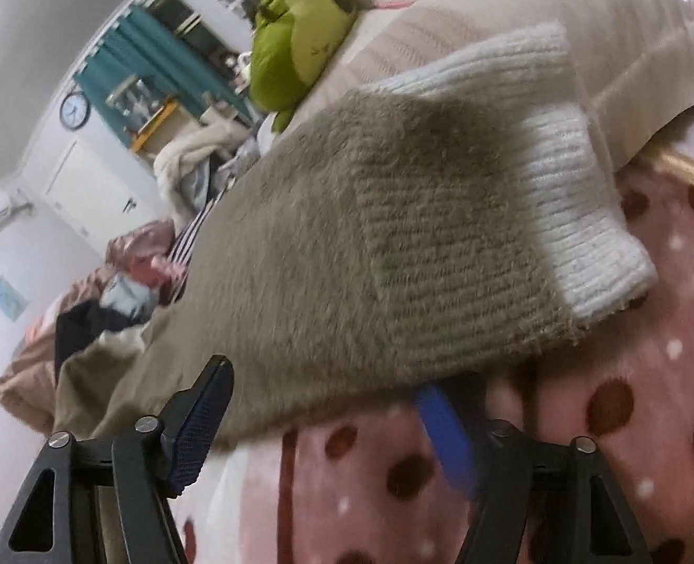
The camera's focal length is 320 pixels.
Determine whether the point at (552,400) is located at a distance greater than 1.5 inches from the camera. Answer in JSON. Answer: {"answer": true}
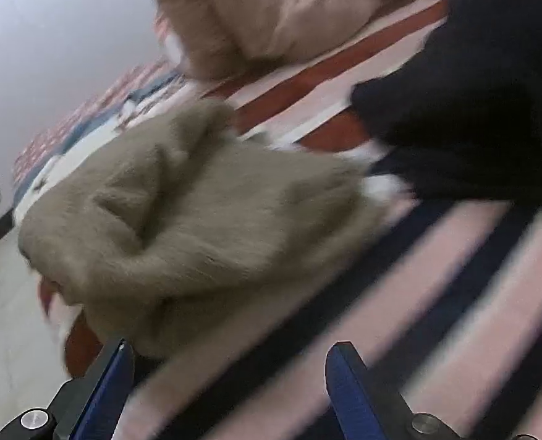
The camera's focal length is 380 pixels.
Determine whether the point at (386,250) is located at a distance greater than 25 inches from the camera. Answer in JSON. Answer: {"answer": false}
